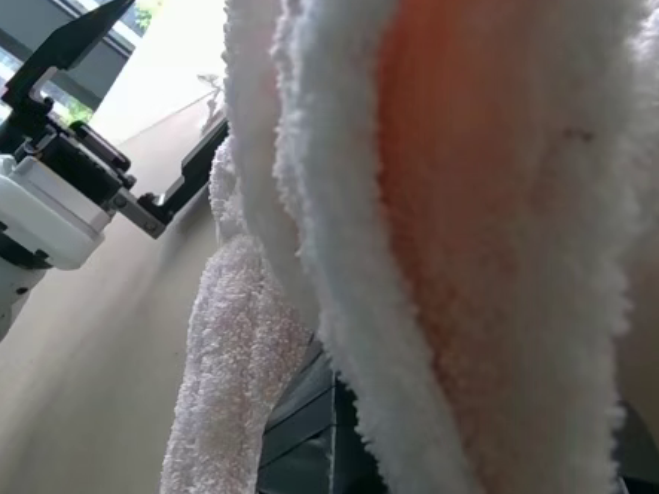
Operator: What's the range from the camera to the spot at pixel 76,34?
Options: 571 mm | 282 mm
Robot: 282 mm
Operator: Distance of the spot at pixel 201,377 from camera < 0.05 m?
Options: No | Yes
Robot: No
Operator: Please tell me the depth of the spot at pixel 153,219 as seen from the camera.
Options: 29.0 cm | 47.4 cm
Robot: 29.0 cm
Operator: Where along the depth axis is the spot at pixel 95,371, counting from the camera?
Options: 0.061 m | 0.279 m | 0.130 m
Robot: 0.279 m
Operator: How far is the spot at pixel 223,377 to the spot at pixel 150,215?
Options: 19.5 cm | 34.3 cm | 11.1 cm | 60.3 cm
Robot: 19.5 cm
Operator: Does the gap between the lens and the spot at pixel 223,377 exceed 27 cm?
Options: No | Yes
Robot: No
